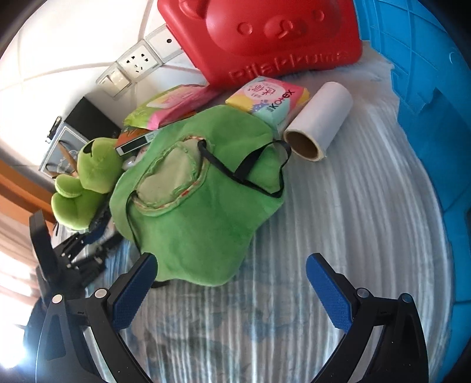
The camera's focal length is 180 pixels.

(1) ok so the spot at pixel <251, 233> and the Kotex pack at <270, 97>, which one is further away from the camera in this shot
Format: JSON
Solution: {"estimate": "Kotex pack at <270, 97>"}
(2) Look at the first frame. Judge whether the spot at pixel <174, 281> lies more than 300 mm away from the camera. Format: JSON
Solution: {"estimate": false}
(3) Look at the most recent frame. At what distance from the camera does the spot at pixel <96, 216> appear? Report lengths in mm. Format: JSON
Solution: {"estimate_mm": 270}
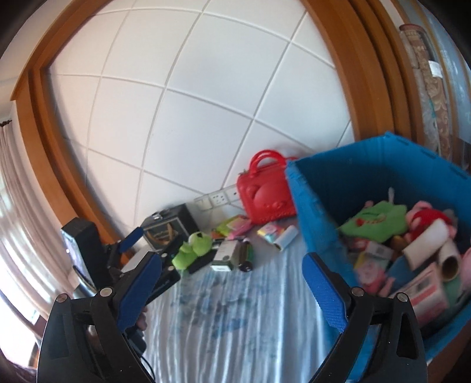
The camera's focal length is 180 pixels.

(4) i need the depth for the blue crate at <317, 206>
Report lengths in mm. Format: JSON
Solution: {"estimate_mm": 278}
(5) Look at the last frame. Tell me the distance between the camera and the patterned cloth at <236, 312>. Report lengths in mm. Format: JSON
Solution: {"estimate_mm": 470}
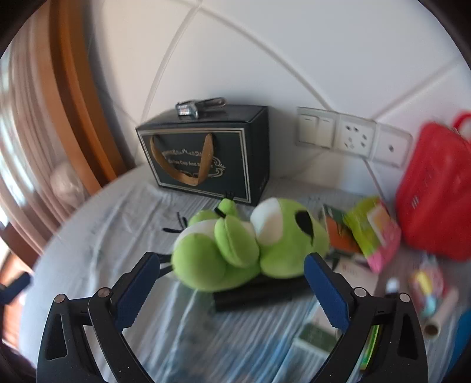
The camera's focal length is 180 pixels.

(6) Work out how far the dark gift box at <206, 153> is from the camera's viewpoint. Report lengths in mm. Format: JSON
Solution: {"estimate_mm": 299}
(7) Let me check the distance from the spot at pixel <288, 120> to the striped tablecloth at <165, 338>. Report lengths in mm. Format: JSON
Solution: {"estimate_mm": 431}
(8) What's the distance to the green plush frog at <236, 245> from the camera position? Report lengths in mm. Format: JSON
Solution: {"estimate_mm": 171}
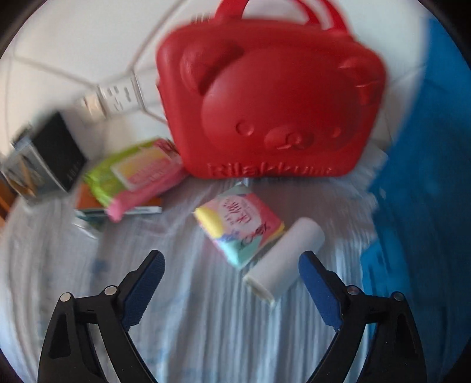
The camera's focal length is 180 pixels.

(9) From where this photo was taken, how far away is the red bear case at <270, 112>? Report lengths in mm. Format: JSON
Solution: {"estimate_mm": 169}
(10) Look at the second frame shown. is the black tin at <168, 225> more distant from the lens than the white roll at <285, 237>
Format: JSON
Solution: {"estimate": true}
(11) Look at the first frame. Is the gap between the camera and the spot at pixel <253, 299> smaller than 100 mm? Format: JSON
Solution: {"estimate": false}
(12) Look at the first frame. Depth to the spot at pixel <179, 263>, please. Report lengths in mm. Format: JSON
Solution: {"estimate_mm": 136}
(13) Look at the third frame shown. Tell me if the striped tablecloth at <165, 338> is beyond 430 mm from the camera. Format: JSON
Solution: {"estimate": false}
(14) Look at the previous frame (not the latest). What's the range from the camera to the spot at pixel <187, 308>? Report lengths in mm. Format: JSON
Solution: {"estimate_mm": 225}
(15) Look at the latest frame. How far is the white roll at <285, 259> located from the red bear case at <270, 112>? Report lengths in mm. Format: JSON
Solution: {"estimate_mm": 149}
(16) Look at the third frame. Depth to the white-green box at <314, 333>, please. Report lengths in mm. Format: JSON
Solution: {"estimate_mm": 150}
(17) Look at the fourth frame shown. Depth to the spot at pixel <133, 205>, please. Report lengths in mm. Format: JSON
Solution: {"estimate_mm": 207}
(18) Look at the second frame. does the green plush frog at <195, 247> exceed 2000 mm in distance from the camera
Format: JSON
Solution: {"estimate": false}
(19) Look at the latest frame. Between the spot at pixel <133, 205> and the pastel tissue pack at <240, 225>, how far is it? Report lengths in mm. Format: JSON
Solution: {"estimate_mm": 137}
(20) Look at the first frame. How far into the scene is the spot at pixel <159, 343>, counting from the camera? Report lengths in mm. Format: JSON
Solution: {"estimate_mm": 155}
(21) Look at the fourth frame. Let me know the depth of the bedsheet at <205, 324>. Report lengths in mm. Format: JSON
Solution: {"estimate_mm": 164}
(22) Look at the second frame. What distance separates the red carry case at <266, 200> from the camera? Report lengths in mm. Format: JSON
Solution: {"estimate_mm": 695}
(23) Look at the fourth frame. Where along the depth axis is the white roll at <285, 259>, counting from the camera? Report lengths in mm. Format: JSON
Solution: {"estimate_mm": 168}
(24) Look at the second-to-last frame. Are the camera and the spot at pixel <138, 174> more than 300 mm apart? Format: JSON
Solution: {"estimate": true}
